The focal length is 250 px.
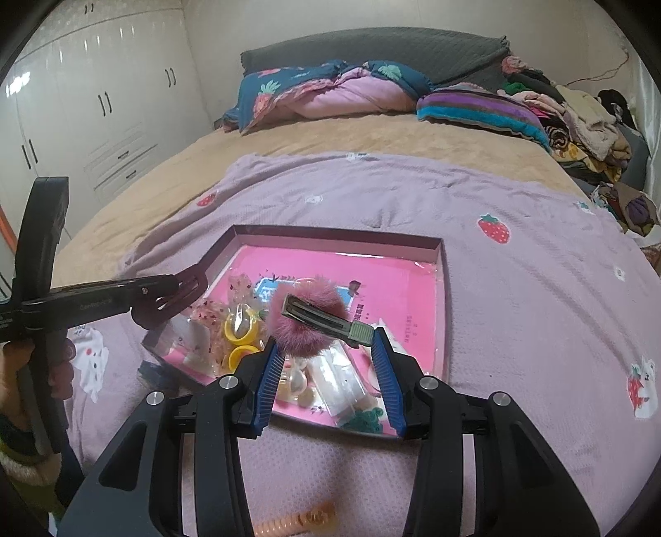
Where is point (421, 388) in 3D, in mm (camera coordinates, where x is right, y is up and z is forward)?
(29, -37, 70)

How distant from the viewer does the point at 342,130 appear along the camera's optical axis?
86.8cm

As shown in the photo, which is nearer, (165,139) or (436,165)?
(436,165)

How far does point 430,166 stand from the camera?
508 millimetres

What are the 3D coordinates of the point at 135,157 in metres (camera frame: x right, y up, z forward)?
(-1.730, 1.025, 1.609)

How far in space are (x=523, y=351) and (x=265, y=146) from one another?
38.66 inches

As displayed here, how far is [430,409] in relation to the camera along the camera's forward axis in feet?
0.208

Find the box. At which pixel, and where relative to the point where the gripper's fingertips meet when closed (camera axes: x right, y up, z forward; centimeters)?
[442, 298], offset (11.7, 0.9, 11.3)

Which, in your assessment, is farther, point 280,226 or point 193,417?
point 280,226

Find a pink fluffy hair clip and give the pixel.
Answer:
(306, 314)

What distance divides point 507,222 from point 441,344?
280mm

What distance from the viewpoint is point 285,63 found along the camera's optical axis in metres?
1.524

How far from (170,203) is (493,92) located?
6.717ft

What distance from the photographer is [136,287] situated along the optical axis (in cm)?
15.2

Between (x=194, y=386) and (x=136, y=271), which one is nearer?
(x=194, y=386)

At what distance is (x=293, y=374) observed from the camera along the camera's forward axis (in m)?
0.193

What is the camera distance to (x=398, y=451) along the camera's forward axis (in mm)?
161

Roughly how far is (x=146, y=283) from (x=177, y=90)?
280.7 cm

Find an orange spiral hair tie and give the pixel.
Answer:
(289, 525)

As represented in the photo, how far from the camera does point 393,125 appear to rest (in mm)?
853
